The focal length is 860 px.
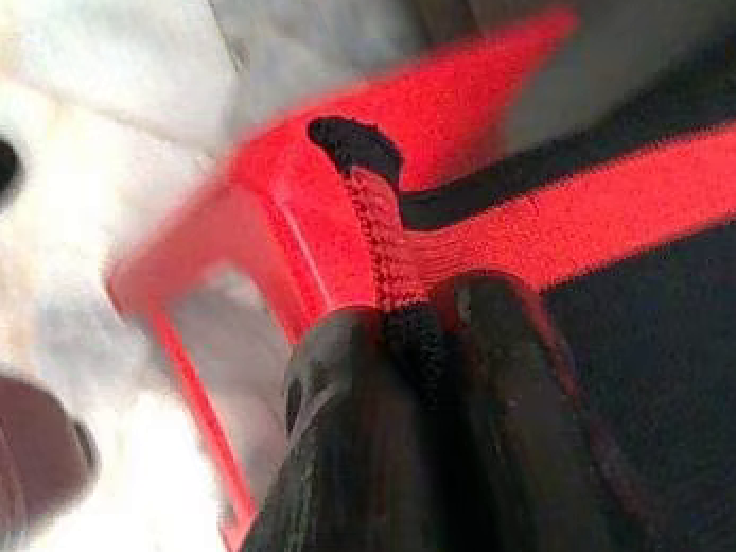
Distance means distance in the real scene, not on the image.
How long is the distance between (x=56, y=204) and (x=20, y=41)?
153mm

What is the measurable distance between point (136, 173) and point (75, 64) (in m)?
0.113

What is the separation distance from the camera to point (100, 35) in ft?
2.563

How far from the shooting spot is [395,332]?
8.4 centimetres

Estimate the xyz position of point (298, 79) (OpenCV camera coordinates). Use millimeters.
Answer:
(-68, -187, 829)

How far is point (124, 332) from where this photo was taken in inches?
28.83

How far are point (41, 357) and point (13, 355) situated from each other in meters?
0.023

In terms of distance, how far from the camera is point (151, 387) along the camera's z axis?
2.398 feet

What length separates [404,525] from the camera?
59 millimetres

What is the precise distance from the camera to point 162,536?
0.716m

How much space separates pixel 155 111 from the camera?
0.783 metres

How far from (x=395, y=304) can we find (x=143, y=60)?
0.760m

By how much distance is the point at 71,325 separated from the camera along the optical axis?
72.1 centimetres

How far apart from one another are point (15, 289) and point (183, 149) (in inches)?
7.71

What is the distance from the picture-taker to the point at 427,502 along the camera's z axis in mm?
62

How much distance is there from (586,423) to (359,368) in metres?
0.020

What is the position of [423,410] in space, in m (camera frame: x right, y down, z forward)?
(0.005, 0.012, 0.074)

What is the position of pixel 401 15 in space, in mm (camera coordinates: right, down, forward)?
(33, -258, 871)
